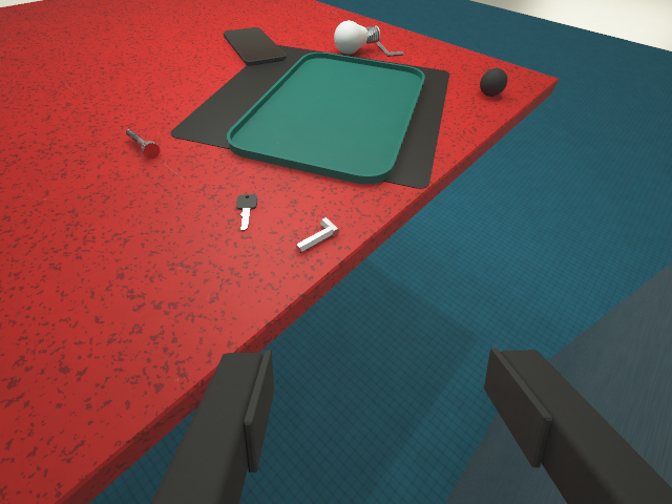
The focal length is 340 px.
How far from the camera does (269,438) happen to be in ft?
3.409

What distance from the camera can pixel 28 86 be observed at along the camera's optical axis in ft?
1.631

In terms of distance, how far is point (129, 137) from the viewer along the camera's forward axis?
1.340 feet

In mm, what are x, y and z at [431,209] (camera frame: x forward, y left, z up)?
(1725, -479, 214)

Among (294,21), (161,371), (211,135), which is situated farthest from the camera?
(294,21)

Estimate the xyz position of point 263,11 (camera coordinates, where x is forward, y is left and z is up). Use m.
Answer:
(0.754, 0.161, 0.531)

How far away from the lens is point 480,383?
3.832 ft

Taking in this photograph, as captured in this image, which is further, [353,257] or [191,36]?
[191,36]

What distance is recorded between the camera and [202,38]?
64.0 cm

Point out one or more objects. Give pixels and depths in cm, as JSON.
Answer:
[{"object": "tray", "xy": [332, 118], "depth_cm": 46.1}, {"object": "ball", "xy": [494, 82], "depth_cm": 49.9}, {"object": "hex key", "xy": [318, 236], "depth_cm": 31.5}, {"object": "phone", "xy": [254, 46], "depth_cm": 59.8}, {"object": "bulb", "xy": [354, 37], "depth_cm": 57.5}, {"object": "bolt", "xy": [147, 147], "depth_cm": 38.4}]

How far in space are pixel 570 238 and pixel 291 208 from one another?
1.724 metres

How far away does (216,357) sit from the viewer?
0.811ft

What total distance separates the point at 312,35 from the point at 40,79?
1.501 ft

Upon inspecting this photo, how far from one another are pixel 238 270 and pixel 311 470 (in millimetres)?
926

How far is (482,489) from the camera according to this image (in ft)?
2.450

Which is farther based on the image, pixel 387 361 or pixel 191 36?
pixel 387 361

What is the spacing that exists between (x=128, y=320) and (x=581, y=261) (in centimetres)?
179.0

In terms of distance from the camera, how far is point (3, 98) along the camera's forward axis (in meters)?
0.473
